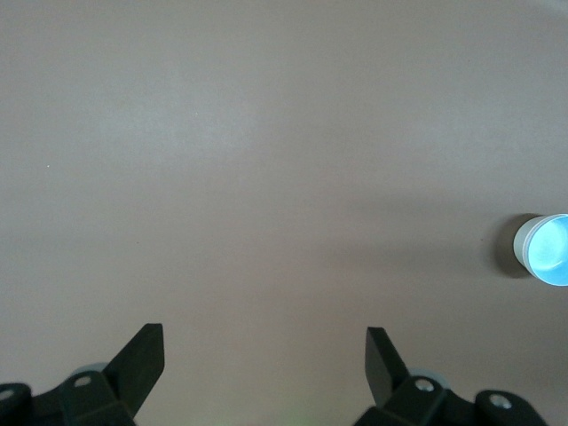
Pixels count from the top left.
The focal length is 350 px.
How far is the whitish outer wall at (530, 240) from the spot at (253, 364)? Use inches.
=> 21 in
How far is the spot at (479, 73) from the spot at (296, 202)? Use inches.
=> 15 in
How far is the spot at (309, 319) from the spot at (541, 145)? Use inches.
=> 20 in
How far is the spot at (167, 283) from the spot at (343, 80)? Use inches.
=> 19 in
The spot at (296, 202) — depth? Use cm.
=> 61 cm
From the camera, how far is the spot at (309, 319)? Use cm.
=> 64 cm
